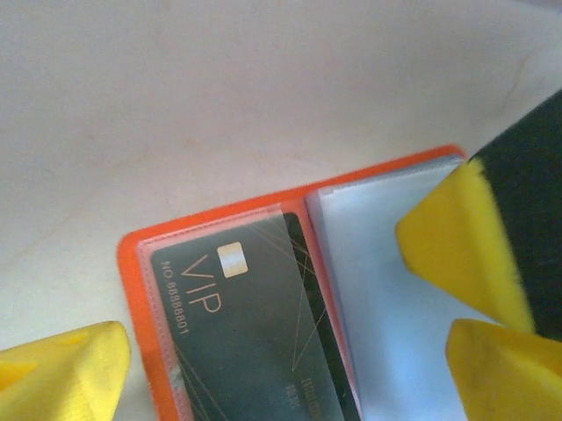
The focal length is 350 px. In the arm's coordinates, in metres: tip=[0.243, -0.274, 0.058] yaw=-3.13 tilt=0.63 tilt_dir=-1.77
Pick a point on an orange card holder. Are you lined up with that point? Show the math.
Orange card holder: at (133, 299)
Going straight down, the gripper lands at: (272, 319)
Gap right in the picture ~ -0.051 m
Gap up in the picture ~ 0.009 m
Picture right, in the arm's axes = (cos(yaw), sin(yaw)) = (cos(-3.13), sin(-3.13)) = (-1.000, -0.012)
Picture up, in the arm's axes = (-sin(yaw), cos(yaw)) = (0.012, -1.000)
Move = gap right * picture right + gap up * picture up = -0.051 * (-1.000, -0.012) + 0.009 * (0.012, -1.000) = (0.051, -0.008) m
New position = tip + move = (0.243, -0.274) + (0.051, -0.008) = (0.294, -0.282) m
Length of the move = sqrt(0.051**2 + (-0.008)**2) = 0.052 m
Lined up (within 0.02 m)? 0.052 >= 0.02, so no
